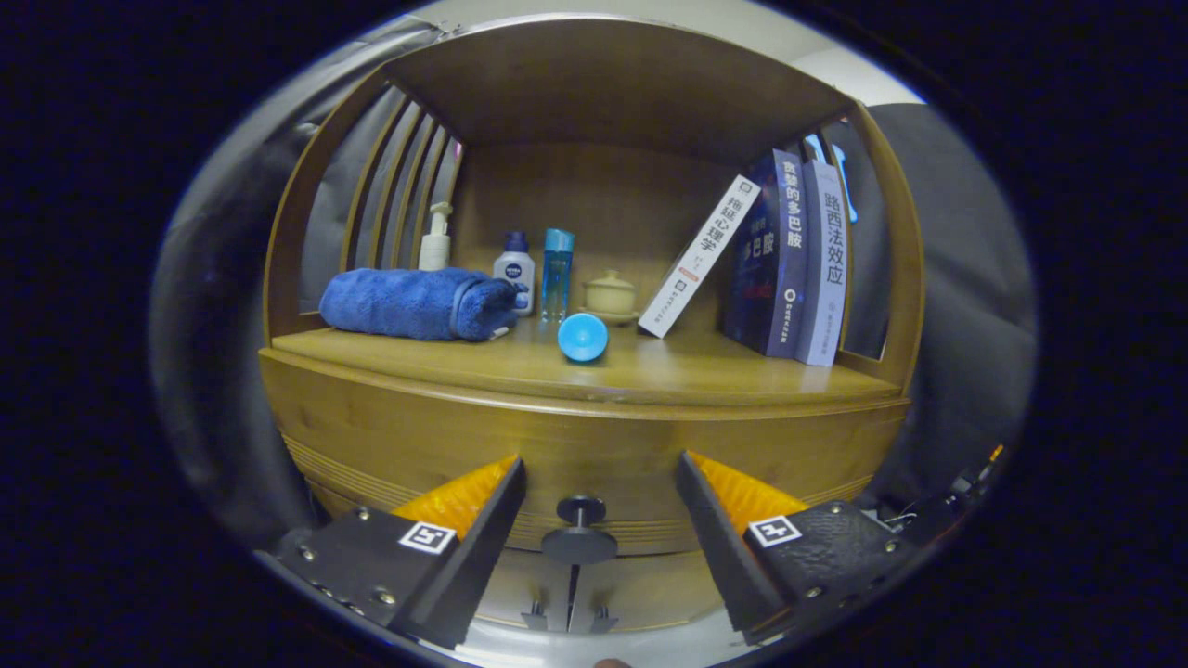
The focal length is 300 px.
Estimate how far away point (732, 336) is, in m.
0.39
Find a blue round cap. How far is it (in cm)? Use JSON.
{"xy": [583, 337], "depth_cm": 18.6}
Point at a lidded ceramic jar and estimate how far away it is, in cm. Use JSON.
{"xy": [610, 295], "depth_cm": 39.1}
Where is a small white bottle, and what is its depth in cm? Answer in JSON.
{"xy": [514, 269], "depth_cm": 41.0}
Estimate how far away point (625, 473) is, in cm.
14.7
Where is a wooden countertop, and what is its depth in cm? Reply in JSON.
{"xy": [705, 376], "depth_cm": 18.8}
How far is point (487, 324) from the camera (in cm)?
24.6
